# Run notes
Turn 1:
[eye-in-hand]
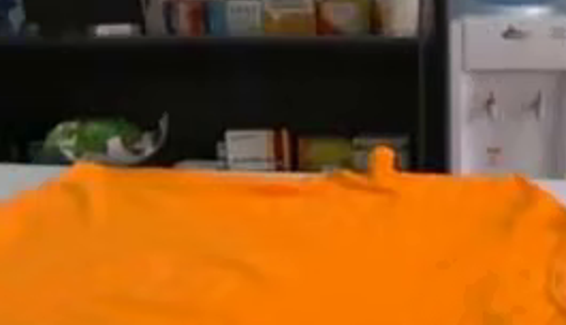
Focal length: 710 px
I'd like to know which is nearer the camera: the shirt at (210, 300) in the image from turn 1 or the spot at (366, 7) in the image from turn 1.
the shirt at (210, 300) in the image from turn 1
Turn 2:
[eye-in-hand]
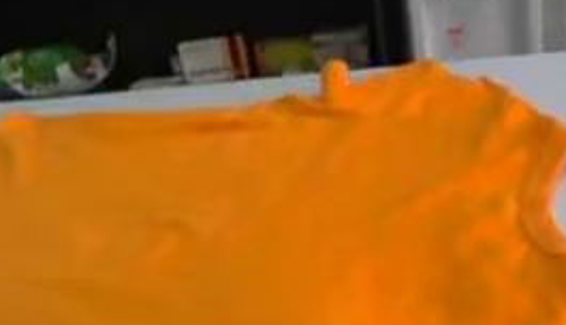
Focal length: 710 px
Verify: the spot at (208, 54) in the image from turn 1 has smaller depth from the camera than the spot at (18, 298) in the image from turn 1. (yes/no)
no
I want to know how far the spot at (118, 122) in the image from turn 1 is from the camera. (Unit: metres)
about 2.22 m
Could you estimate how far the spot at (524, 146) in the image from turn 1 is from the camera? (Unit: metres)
about 1.59 m
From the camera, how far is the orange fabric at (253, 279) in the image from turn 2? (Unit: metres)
about 0.40 m
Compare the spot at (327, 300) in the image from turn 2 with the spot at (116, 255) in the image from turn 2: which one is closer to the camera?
the spot at (327, 300) in the image from turn 2
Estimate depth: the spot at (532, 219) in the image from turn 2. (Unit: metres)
about 0.39 m
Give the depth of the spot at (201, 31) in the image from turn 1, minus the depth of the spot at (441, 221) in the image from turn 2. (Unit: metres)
1.66 m
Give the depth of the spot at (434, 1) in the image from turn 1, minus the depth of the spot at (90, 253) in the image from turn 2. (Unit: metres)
1.36 m
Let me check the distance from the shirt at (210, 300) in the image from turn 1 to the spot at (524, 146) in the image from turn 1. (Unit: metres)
about 1.27 m
